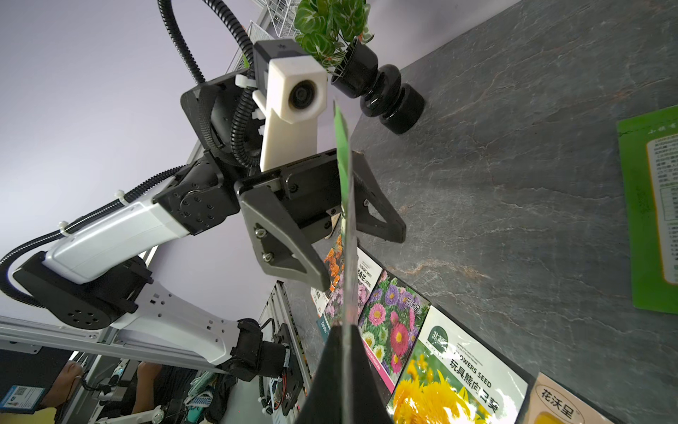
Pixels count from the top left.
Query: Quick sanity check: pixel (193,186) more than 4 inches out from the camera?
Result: Yep
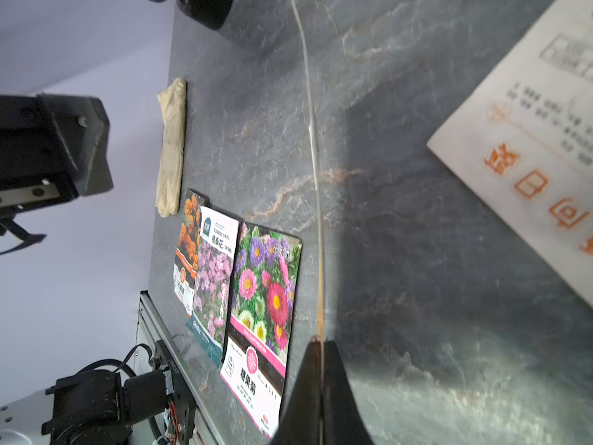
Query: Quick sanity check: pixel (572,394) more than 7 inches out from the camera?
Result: Nope
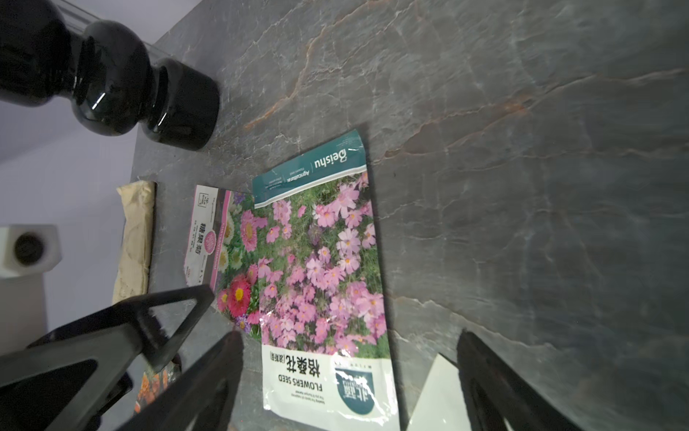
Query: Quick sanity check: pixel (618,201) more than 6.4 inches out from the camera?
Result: Nope
